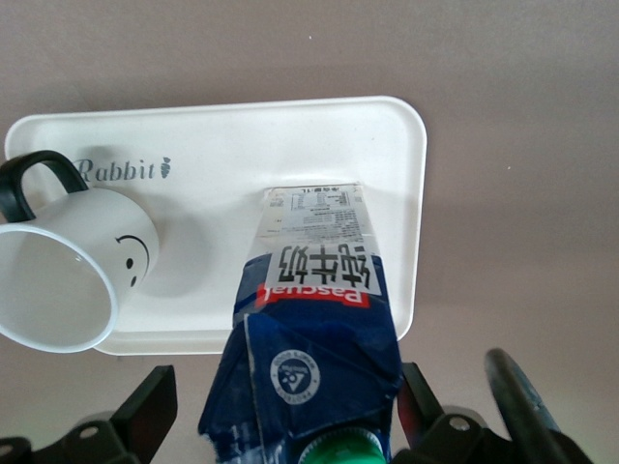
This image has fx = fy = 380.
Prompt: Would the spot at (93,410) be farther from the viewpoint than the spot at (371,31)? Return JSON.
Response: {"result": true}

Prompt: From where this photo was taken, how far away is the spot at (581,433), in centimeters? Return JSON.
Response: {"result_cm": 40.6}

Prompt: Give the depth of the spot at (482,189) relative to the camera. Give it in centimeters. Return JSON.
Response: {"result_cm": 28.9}

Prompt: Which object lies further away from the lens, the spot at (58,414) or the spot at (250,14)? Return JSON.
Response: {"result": "spot at (58,414)"}

